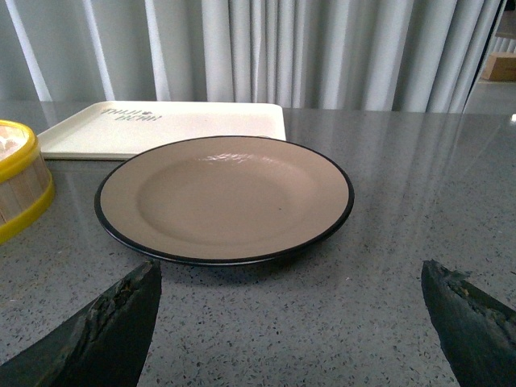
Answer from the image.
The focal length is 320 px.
<question>Advance the TCP 260mm along its approach direction: would it remain short of the plate @ (228, 199)?
(1) Yes (2) No</question>
<answer>(2) No</answer>
<question>Based on this wrist cam shot, is the plate @ (228, 199) left of where the TCP is now?
(1) No (2) Yes</question>
<answer>(2) Yes</answer>
<question>Give the lateral move that would center the gripper on the steamer basket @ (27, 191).
(1) 232mm right (2) 232mm left</question>
<answer>(2) 232mm left</answer>
